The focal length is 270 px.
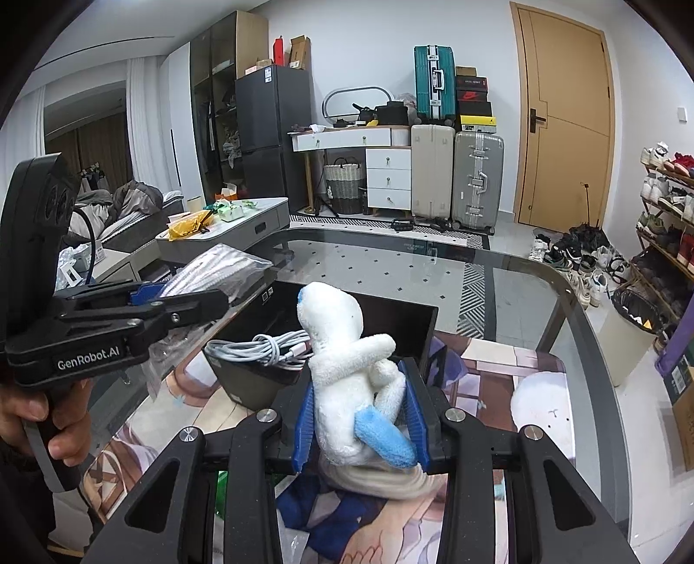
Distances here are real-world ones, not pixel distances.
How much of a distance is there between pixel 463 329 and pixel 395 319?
0.486 ft

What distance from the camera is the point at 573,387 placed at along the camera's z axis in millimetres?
222

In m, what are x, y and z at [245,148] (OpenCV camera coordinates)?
(-1.078, -1.439, 2.047)

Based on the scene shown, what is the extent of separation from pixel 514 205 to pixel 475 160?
73.8cm

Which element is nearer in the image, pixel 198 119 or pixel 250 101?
pixel 250 101

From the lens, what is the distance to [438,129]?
146.6 cm

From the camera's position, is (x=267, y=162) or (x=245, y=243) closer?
(x=245, y=243)

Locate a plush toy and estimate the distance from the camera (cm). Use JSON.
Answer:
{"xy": [347, 369], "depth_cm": 10.0}

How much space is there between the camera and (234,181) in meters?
2.357

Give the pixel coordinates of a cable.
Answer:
(264, 347)

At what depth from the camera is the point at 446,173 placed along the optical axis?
1630 millimetres

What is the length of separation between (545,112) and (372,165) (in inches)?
61.77

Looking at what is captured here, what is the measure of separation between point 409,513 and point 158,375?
7.58 inches

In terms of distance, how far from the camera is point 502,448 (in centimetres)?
6.4

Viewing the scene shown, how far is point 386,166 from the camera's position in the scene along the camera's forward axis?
177.7 cm

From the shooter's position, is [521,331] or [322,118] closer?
[521,331]

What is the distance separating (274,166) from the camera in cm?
203.9

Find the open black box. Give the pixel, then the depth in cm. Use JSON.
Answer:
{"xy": [403, 321], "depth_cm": 24.7}

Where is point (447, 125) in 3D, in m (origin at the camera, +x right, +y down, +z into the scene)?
(0.606, -1.213, 1.473)

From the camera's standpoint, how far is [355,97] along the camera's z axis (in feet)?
5.948
